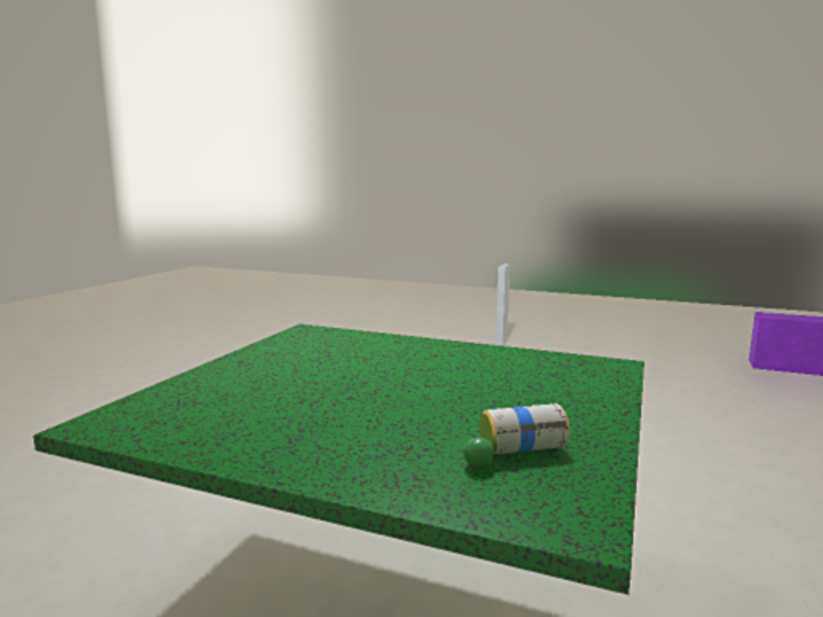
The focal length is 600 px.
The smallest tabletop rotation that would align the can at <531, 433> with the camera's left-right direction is 13°.
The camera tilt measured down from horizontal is 13°.
